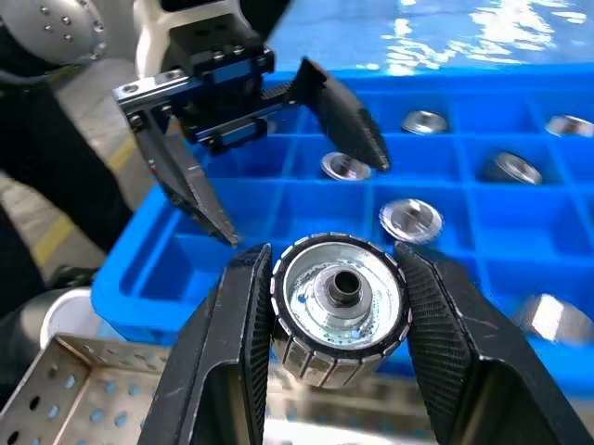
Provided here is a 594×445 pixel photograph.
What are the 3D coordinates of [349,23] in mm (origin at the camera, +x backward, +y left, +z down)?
(-502, -81, -277)

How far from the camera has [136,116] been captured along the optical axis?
0.156 meters

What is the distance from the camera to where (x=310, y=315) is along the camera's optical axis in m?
0.080

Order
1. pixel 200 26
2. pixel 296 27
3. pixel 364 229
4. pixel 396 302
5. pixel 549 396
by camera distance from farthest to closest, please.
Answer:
pixel 296 27 > pixel 364 229 > pixel 200 26 > pixel 396 302 > pixel 549 396

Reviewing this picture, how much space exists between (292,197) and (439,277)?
16.5cm

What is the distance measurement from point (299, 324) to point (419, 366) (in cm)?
2.9

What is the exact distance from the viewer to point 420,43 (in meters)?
0.431

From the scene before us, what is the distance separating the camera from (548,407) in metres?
0.054

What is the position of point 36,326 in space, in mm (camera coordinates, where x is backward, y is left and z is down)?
(-316, 222, 91)

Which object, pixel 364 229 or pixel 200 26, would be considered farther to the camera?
pixel 364 229

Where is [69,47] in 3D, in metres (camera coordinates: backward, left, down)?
(-0.213, 0.131, -0.104)

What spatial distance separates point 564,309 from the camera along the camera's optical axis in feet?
0.513

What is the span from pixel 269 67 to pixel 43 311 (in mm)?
302

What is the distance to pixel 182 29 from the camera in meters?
0.162

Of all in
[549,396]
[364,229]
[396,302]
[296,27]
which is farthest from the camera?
[296,27]

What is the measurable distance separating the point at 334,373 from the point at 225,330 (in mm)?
29

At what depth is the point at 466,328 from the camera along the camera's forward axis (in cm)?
6.2

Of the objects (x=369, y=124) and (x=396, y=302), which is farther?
(x=369, y=124)

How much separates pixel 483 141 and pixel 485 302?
201 mm

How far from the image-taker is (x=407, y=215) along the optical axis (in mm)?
211

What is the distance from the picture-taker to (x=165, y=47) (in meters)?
0.171

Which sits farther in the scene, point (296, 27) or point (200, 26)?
point (296, 27)

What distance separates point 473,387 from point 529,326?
12.1cm
